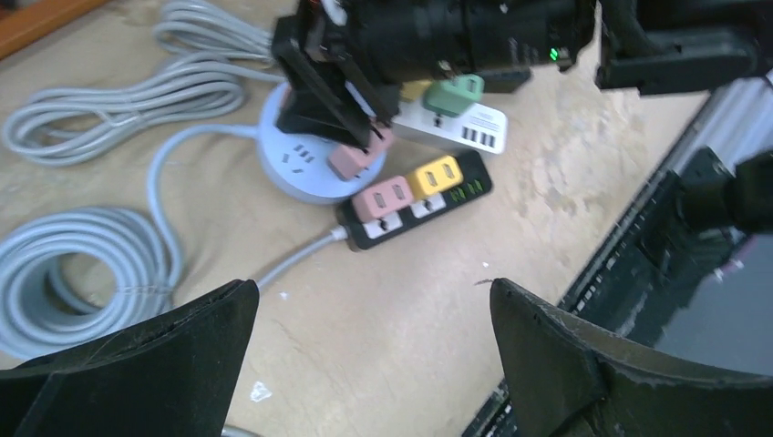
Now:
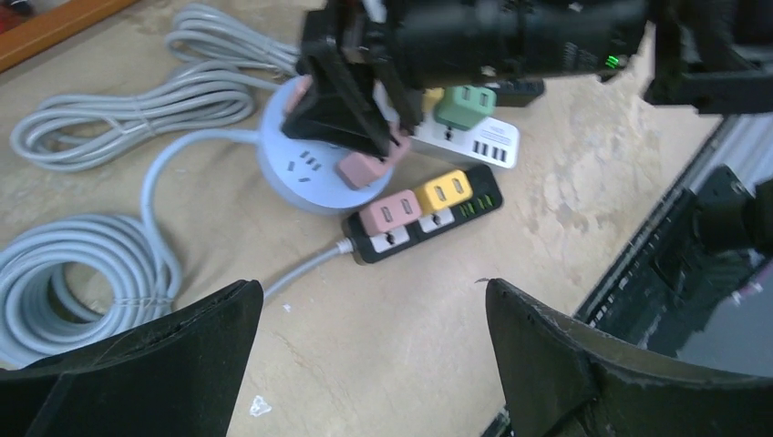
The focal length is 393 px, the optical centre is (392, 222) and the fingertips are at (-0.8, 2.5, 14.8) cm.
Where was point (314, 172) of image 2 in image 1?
[307, 164]
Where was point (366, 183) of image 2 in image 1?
[355, 174]
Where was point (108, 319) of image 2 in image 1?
[111, 307]
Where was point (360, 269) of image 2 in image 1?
[354, 255]
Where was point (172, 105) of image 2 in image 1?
[163, 97]
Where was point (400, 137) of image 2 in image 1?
[380, 129]
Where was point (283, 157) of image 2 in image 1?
[278, 151]
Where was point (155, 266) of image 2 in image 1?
[156, 255]
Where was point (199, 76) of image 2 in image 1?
[188, 68]
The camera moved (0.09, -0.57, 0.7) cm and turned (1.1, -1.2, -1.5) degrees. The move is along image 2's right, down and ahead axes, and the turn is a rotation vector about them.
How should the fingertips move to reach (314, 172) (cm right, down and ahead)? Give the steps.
In image 1: (307, 164)
Lens distortion: small
With the camera's turn undone = (307, 164) rotated by (-1.1, 1.2, 1.5) degrees = (317, 170)
Shift in x = 317 − 314 = 3 px, too small to triangulate
Depth ≈ 28.8 cm
Right of the camera = (x − centre x) × depth ÷ focal length = (314 − 392) × 28.8 ÷ 393 = -5.7 cm
Down from the camera = (y − centre y) × depth ÷ focal length = (172 − 222) × 28.8 ÷ 393 = -3.7 cm
Offset = (right, down, depth) − fingertips = (-5.7, -3.7, 28.8) − (-0.8, 2.5, 14.8) = (-4.9, -6.2, 14.0) cm
Between the fingers? no
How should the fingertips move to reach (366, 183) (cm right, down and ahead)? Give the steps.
In image 1: (355, 174)
Lens distortion: small
With the camera's turn undone = (355, 174) rotated by (-1.1, 1.2, 1.5) degrees = (365, 181)
Shift in y = 181 − 183 = -2 px, too small to triangulate
Depth ≈ 28.1 cm
Right of the camera = (x − centre x) × depth ÷ focal length = (366 − 392) × 28.1 ÷ 393 = -1.9 cm
Down from the camera = (y − centre y) × depth ÷ focal length = (183 − 222) × 28.1 ÷ 393 = -2.8 cm
Offset = (right, down, depth) − fingertips = (-1.9, -2.8, 28.1) − (-0.8, 2.5, 14.8) = (-1.1, -5.3, 13.3) cm
Between the fingers? no
